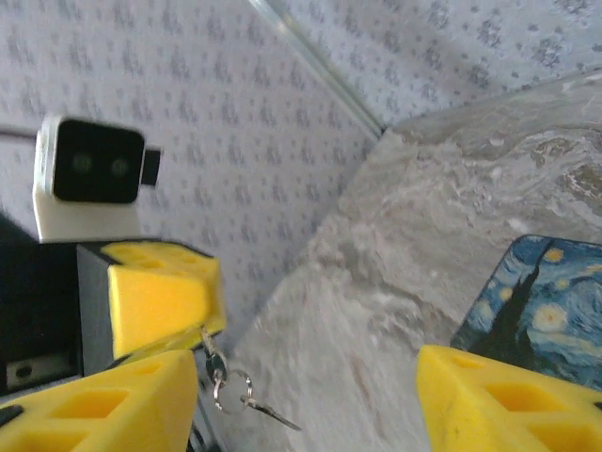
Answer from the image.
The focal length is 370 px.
Q: How far left or right should I steer the arm to line up with the key at (x=285, y=421)?
[A] right by 22 mm [B] left by 22 mm
A: [B] left by 22 mm
Q: how far the starry night notebook from gripper fingers
[A] 163 mm [B] 250 mm
A: [B] 250 mm
Q: Vertical misalignment, gripper frame, to the key at (x=285, y=421): how much and which way?
[A] down by 364 mm [B] up by 364 mm
A: [A] down by 364 mm
Q: How far in front of the end effector tip, along its axis, is the key at (x=285, y=421)?
[A] 256 mm [B] 173 mm
A: [A] 256 mm
